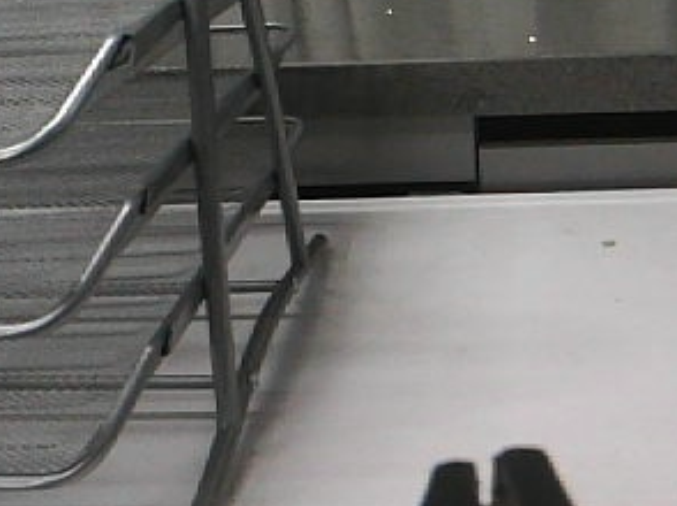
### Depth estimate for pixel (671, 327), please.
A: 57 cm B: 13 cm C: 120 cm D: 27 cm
A

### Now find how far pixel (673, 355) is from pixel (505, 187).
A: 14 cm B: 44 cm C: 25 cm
C

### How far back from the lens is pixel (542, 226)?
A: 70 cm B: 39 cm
A

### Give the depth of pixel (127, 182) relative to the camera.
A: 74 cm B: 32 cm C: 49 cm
C

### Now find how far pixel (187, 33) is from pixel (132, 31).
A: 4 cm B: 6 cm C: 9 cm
B

